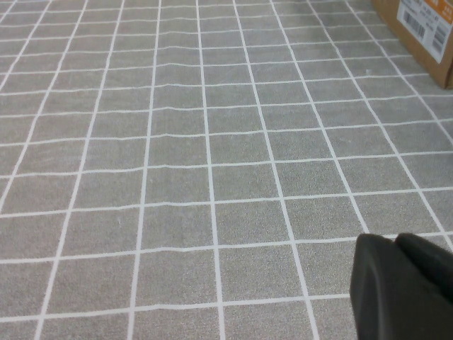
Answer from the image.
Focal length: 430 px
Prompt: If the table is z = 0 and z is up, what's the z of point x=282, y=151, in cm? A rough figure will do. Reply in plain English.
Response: Relative to the table, the height of point x=282, y=151 is 0 cm.

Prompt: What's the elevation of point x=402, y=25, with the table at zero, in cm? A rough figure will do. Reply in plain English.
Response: Point x=402, y=25 is 2 cm above the table.

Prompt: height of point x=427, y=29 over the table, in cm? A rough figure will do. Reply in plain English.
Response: Relative to the table, the height of point x=427, y=29 is 4 cm.

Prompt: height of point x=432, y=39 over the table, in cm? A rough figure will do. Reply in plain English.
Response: Measured up from the table, point x=432, y=39 is at 3 cm.

